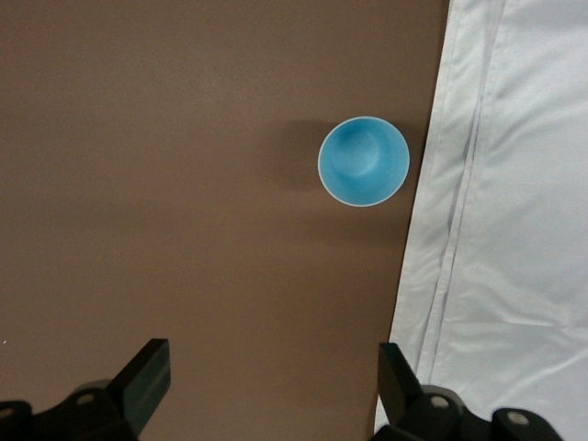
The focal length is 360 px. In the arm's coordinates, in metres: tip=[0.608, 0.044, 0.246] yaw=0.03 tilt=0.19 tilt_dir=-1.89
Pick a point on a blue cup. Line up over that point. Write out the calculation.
Blue cup: pixel (364, 160)
Where the gripper would land: (302, 220)
Gap right in the image ≈ 0.068 m
Gap up in the image ≈ 0.067 m
Image right, in the arm's axes = (cos(yaw), sin(yaw)) = (cos(0.03), sin(0.03)) = (1.000, 0.030)
Image up, in the arm's axes = (-sin(yaw), cos(yaw)) = (-0.030, 1.000)
Move = gap right × image right + gap up × image up = 0.068 × (1.000, 0.030) + 0.067 × (-0.030, 1.000) = (0.066, 0.069) m
New position = tip + move = (0.608, 0.044) + (0.066, 0.069) = (0.674, 0.113) m
Length of the move = √(0.066² + 0.069²) = 0.095 m
Lined up before the move (within 0.02 m)? 0.095 ≥ 0.02, so no
